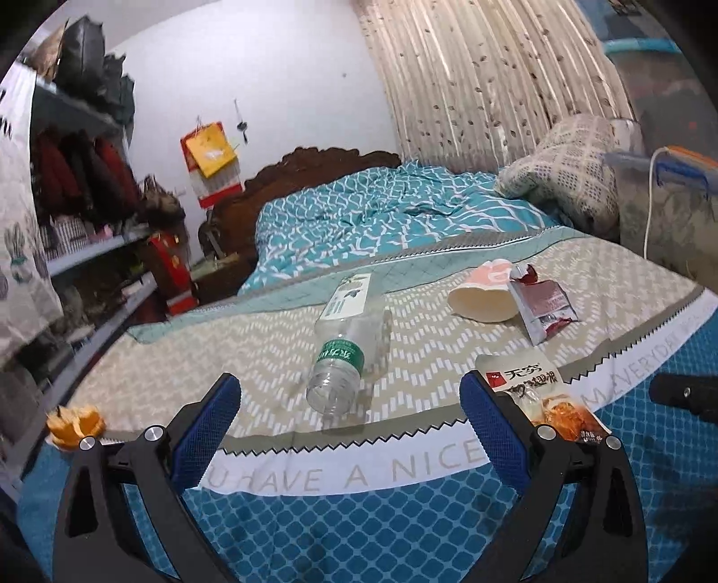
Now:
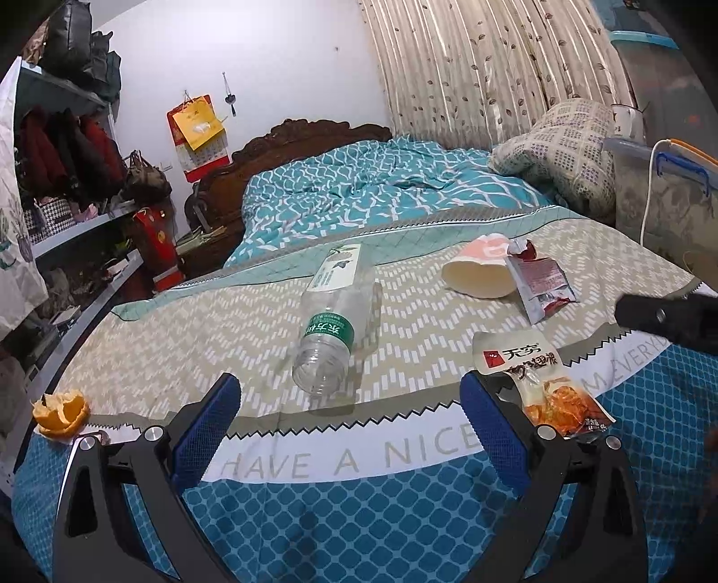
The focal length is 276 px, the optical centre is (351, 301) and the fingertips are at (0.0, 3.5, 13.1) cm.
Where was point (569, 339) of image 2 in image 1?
[570, 357]
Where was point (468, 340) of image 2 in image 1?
[472, 362]
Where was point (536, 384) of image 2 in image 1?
[535, 401]
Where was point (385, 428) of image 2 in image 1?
[392, 445]
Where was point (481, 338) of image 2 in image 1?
[484, 360]
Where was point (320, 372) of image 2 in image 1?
[332, 394]
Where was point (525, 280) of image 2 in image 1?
[526, 303]
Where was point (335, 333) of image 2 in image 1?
[346, 358]
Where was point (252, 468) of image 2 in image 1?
[266, 482]
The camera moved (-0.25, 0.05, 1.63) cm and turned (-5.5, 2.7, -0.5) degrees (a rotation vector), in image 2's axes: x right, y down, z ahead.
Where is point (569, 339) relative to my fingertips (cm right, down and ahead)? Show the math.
Match in image 1: (570, 357)
Lens distortion: too large to triangulate
Estimated depth ≈ 18.6 cm
Right of the camera ≈ 19.2 cm
Down from the camera ≈ 3.3 cm
From the fingertips = (right, down, depth) − fingertips = (19.2, 3.3, 18.6) − (0.0, 3.5, 13.1) = (19.2, -0.2, 5.5) cm
Between the fingers? no
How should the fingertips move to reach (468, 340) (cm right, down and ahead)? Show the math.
Match in image 1: (472, 362)
Lens distortion: too large to triangulate
Estimated depth ≈ 22.7 cm
Right of the camera ≈ 10.3 cm
Down from the camera ≈ 3.4 cm
From the fingertips = (right, down, depth) − fingertips = (10.3, 3.4, 22.7) − (0.0, 3.5, 13.1) = (10.3, -0.1, 9.6) cm
Between the fingers? no
